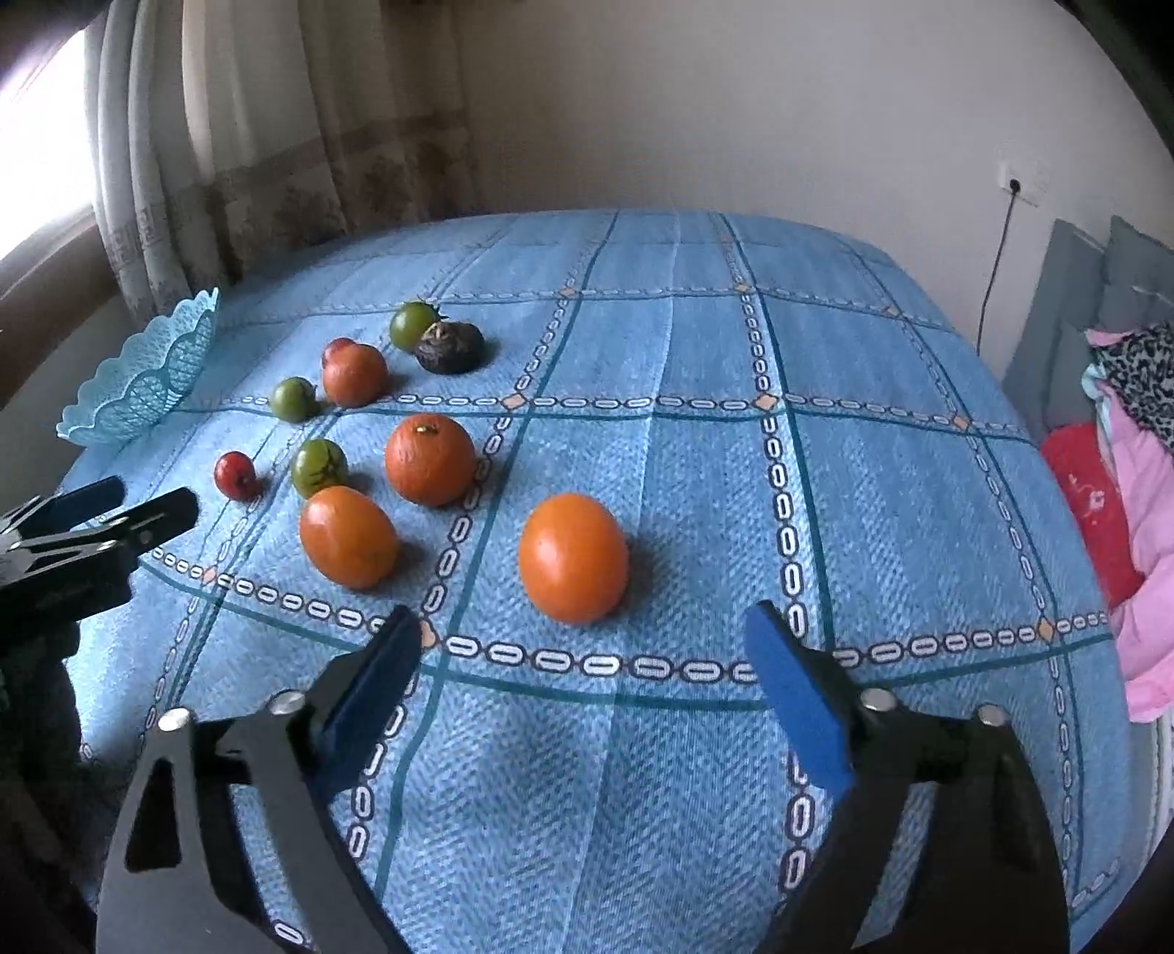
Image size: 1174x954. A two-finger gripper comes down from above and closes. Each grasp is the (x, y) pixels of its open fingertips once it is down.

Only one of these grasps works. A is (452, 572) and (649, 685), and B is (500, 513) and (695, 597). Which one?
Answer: B

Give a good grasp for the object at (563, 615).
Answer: [[494, 589], [657, 553]]

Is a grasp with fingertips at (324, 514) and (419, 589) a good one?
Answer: Yes

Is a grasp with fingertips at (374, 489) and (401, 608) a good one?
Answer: No

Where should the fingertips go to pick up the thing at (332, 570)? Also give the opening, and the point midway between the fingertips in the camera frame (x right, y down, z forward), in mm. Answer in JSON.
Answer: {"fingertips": [[304, 562], [425, 548]], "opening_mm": 58, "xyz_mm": [-87, 28, 160]}

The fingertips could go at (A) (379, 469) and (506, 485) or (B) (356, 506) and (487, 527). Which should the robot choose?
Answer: A

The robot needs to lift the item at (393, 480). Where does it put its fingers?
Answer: [[373, 481], [511, 468]]

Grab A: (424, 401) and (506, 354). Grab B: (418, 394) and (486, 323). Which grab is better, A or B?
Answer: B

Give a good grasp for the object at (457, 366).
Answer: [[415, 385], [489, 329]]

